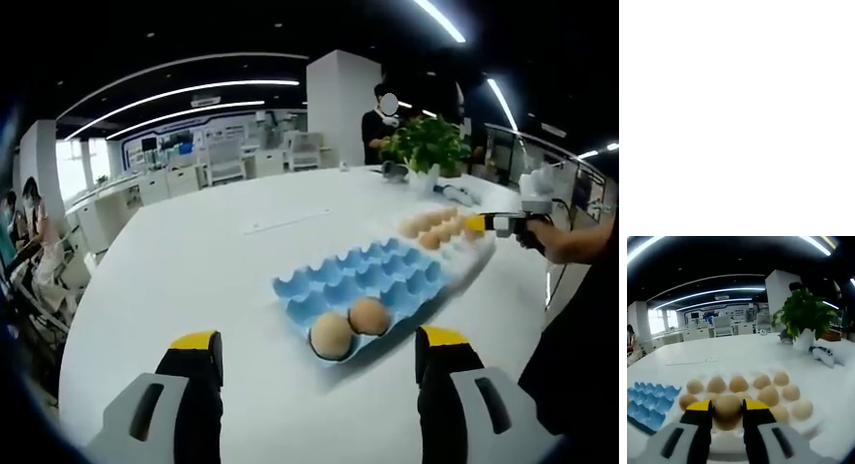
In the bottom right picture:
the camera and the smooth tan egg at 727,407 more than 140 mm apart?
No
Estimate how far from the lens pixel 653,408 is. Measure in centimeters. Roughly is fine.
12 cm
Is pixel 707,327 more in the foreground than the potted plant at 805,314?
No
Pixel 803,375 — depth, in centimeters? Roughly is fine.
28 cm
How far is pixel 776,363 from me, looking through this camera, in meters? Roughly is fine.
0.38 m
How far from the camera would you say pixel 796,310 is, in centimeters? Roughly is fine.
39 cm
